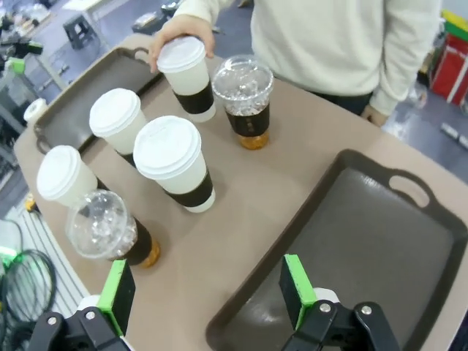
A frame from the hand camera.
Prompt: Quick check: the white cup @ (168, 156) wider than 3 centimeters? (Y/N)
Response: Y

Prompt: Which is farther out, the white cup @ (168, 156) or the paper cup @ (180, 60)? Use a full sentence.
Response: Seen from the camera, of the white cup @ (168, 156) and the paper cup @ (180, 60) the further one is the paper cup.

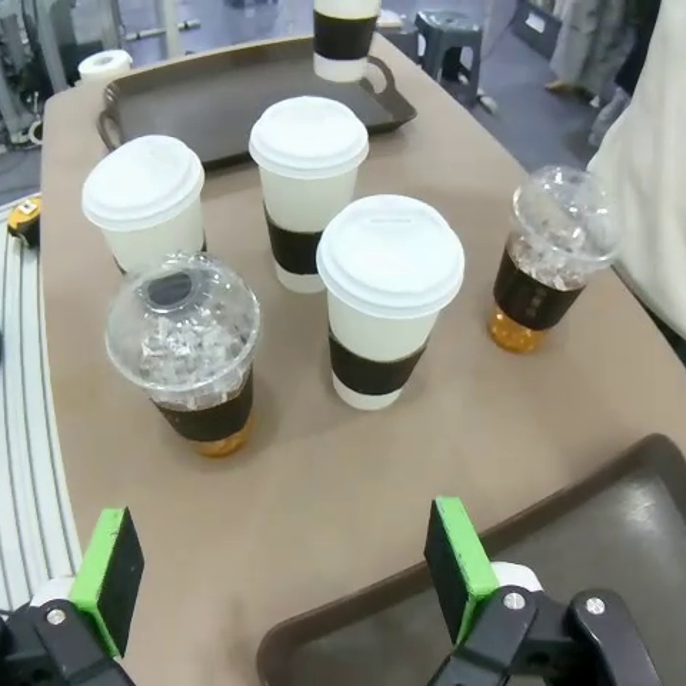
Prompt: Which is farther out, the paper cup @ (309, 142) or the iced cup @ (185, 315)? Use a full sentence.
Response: Seen from the camera, of the paper cup @ (309, 142) and the iced cup @ (185, 315) the further one is the paper cup.

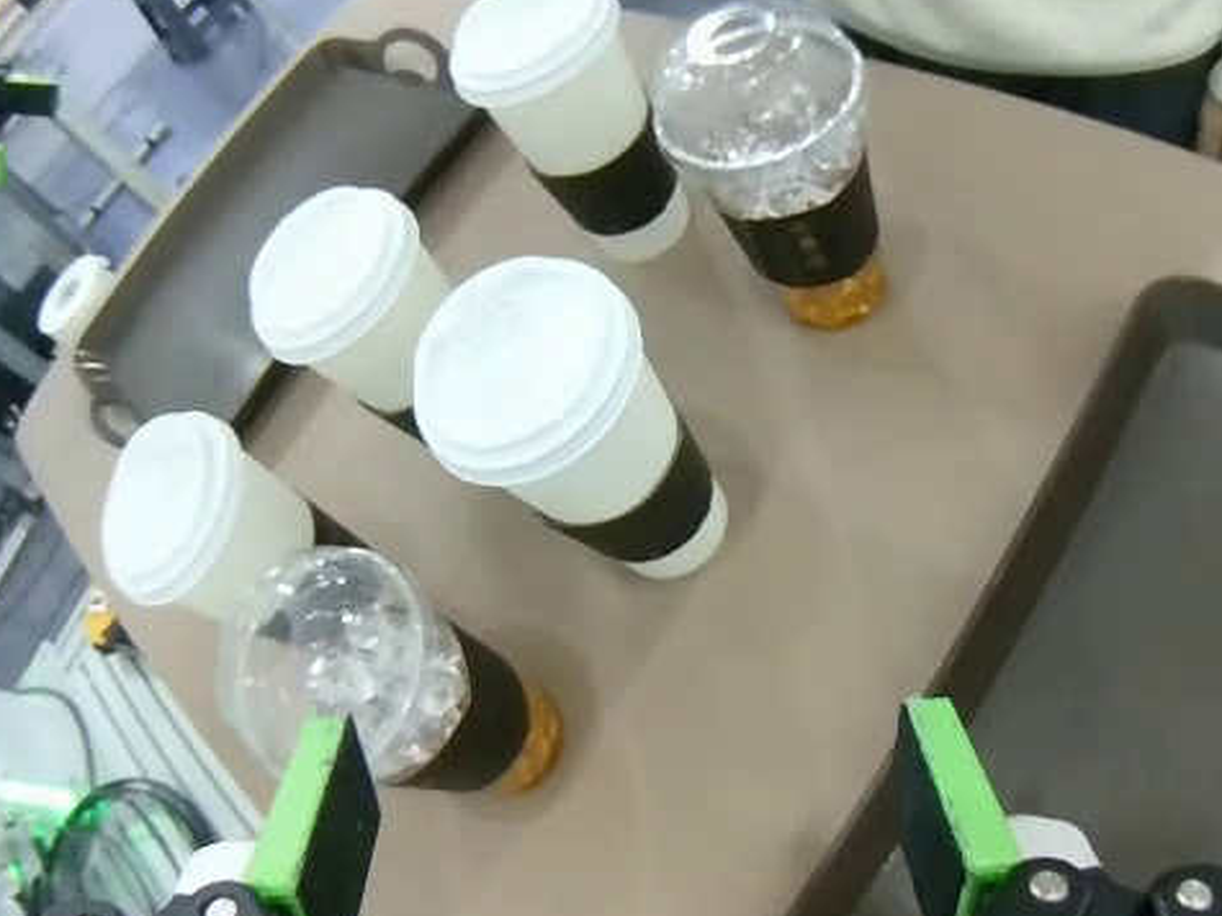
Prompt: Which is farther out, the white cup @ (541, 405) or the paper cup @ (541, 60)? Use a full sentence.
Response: Seen from the camera, of the white cup @ (541, 405) and the paper cup @ (541, 60) the further one is the paper cup.

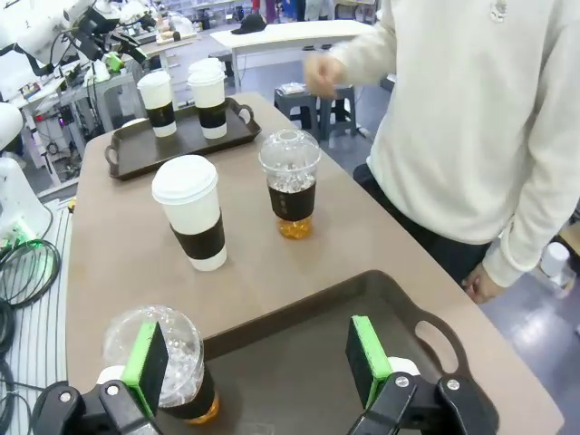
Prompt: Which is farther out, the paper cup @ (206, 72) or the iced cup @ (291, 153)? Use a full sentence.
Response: Seen from the camera, of the paper cup @ (206, 72) and the iced cup @ (291, 153) the further one is the paper cup.

